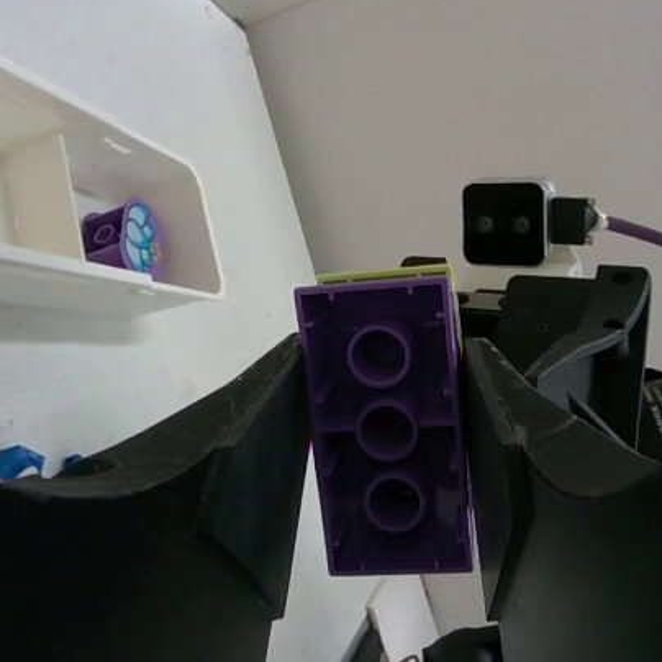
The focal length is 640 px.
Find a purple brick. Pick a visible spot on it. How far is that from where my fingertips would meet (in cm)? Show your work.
Where the fingertips would meet: at (397, 347), depth ≈ 14.9 cm
Purple brick: at (380, 351), depth ≈ 13.3 cm
Forward = object depth - fingertip depth = 13.3 - 14.9 = -1.6 cm
Right of the fingertips ≈ -0.3 cm
Down from the fingertips ≈ -0.1 cm
Straight-line distance = √(forward² + right² + down²) = √((-1.6)² + (-0.3)² + (-0.1)²) = 1.6 cm
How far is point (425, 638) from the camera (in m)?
0.750
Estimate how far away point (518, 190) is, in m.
0.307
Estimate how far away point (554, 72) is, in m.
0.803
